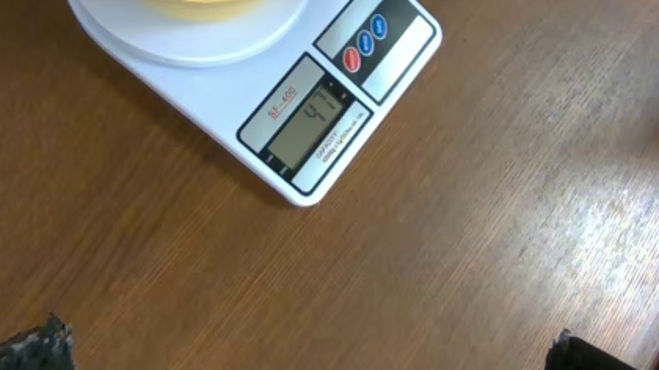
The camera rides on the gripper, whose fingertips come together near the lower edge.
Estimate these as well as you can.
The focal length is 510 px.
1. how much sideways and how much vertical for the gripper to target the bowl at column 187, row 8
left: 0.061 m, up: 0.039 m
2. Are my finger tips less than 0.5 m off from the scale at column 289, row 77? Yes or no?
yes
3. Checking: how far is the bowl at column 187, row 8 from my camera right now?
0.243 m
